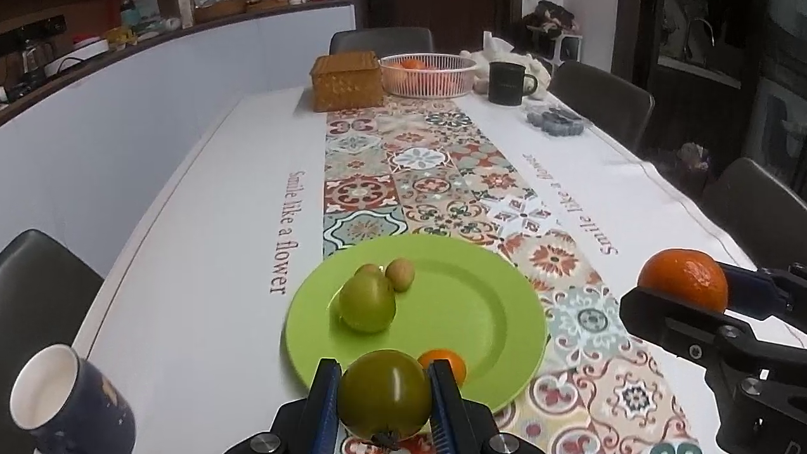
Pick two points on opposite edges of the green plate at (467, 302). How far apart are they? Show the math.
True size ≈ 22.1 cm
Edges: (292, 301), (546, 333)
Apparent size = √((546 − 292)² + (333 − 301)²) = 256 px
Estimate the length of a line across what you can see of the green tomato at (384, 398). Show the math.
True size ≈ 2.7 cm
Edges: (369, 441), (402, 352)
Apparent size = √((402 − 369)² + (441 − 352)²) = 95 px
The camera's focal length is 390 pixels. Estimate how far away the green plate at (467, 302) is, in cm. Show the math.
Distance = focal length × true size / apparent size = 390 × 22.1 / 256 = 33.7 cm
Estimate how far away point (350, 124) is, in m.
0.747
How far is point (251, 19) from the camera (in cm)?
149.2
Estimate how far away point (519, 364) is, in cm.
28.1
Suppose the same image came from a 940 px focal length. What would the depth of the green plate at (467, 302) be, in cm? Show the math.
Distance = focal length × true size / apparent size = 940 × 22.1 / 256 = 81.1 cm
